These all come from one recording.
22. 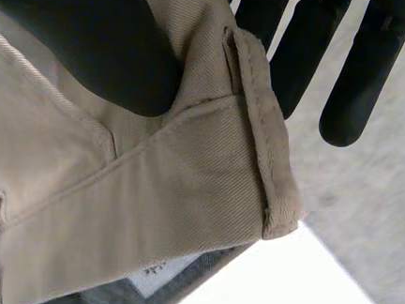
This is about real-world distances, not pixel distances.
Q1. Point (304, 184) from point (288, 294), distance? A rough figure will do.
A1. 0.21 m

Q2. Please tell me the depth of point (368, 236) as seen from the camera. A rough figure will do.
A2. 0.64 m

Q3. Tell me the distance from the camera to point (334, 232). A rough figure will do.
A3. 0.68 m

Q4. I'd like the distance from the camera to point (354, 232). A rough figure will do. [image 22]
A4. 0.66 m

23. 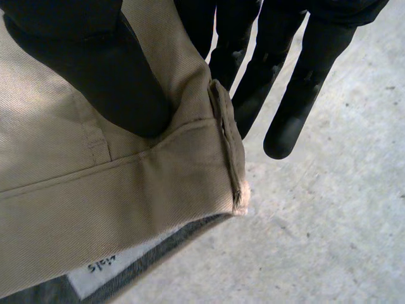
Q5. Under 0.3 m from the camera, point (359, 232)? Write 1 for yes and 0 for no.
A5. 0

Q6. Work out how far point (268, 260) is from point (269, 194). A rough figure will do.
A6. 0.17 m

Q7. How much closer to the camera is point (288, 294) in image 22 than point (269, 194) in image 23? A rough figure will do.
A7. 0.10 m

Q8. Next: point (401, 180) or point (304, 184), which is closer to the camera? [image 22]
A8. Point (401, 180)

